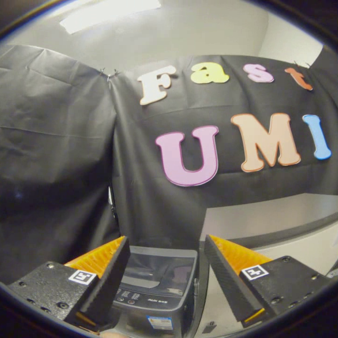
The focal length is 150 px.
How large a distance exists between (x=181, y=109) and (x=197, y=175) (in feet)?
1.160

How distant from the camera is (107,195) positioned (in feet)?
2.320

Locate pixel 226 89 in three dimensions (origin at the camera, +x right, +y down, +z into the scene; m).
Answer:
(0.272, -0.435, 0.599)

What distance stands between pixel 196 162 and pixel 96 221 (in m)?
0.548

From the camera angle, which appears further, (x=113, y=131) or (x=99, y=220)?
(x=113, y=131)

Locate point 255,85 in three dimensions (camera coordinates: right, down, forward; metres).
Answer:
(0.419, -0.474, 0.552)

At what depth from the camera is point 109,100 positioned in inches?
30.16

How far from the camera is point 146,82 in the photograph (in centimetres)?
71.1

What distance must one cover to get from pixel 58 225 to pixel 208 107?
84.6cm

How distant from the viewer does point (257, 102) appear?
555 mm

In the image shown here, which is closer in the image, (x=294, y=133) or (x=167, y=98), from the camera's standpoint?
(x=294, y=133)

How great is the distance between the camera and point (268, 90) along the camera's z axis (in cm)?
53.1

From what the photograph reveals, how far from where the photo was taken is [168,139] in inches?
26.18

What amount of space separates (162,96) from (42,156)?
0.619 metres

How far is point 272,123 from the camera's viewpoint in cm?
53.1

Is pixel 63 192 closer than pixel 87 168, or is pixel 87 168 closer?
pixel 63 192

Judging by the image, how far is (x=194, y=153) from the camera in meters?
0.641
